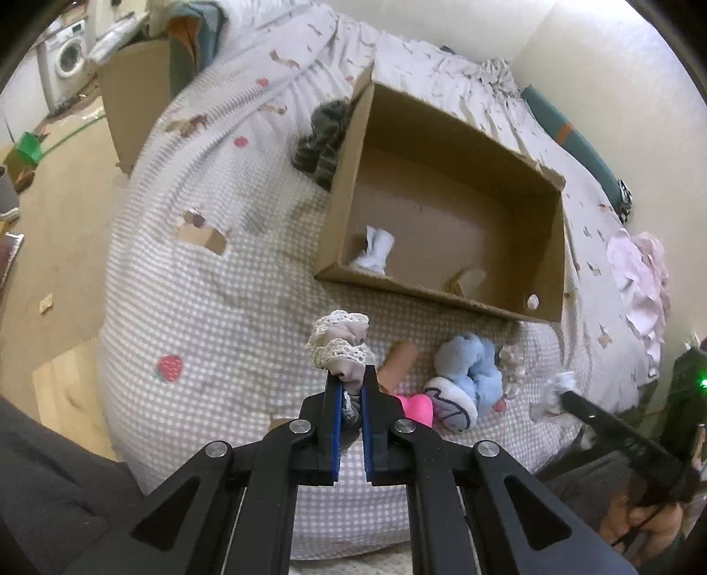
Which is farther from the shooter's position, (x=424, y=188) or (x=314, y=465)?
(x=424, y=188)

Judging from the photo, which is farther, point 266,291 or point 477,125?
point 477,125

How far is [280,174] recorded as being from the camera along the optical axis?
0.313m

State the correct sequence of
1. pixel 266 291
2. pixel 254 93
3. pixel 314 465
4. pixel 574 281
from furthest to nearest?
pixel 574 281, pixel 254 93, pixel 266 291, pixel 314 465

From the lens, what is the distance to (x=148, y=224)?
231mm

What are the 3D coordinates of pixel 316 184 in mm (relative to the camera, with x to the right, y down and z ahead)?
(-43, -148, 323)

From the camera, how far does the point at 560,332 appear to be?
34.3 centimetres

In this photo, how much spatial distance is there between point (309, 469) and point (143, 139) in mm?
657

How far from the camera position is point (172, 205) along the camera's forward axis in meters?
0.247

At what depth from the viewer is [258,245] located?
25.3 centimetres

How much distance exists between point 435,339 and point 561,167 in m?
1.107

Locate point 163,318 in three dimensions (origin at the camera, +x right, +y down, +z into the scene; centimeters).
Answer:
(-16.8, 1.6, 20.2)

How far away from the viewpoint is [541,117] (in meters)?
0.946

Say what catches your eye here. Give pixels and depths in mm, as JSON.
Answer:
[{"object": "open cardboard box", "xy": [435, 228], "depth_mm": 322}, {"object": "bed", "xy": [212, 283], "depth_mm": 229}, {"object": "brown roll", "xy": [400, 361], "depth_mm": 255}, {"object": "pink heart-shaped toy", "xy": [416, 407], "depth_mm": 217}, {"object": "blue plush toy", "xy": [469, 376], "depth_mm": 255}]

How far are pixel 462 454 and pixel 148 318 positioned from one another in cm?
25.5

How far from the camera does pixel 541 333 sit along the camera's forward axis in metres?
0.329

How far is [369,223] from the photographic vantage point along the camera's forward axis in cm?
29.8

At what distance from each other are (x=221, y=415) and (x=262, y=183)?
258 millimetres
